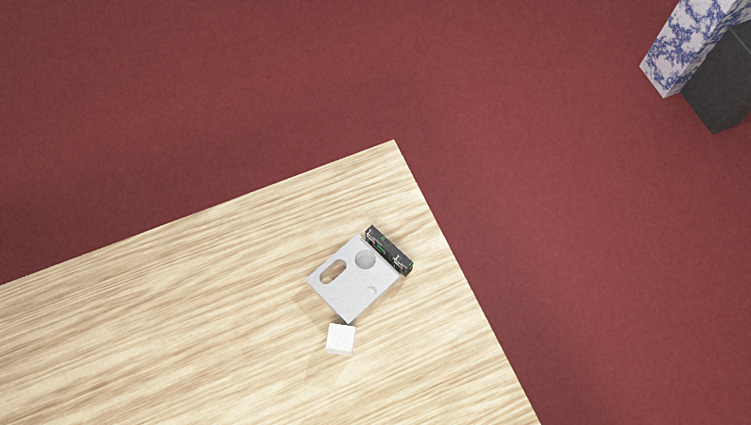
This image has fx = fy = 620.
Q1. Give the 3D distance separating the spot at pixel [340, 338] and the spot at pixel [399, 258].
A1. ~18.8 cm.

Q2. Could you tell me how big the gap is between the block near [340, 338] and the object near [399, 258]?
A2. ~14.5 cm.

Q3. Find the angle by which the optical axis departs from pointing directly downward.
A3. ~25°.

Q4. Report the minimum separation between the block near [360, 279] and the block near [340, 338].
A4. ~0.6 cm.

